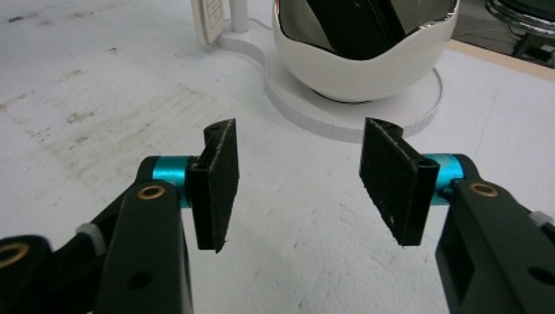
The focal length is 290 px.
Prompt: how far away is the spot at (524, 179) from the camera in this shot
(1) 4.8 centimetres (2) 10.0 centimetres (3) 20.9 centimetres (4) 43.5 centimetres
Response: 3

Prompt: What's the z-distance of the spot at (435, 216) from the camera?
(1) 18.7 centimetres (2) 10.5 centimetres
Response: 1

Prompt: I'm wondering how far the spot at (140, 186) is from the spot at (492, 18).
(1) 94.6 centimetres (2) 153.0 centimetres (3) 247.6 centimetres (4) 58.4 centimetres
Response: 3

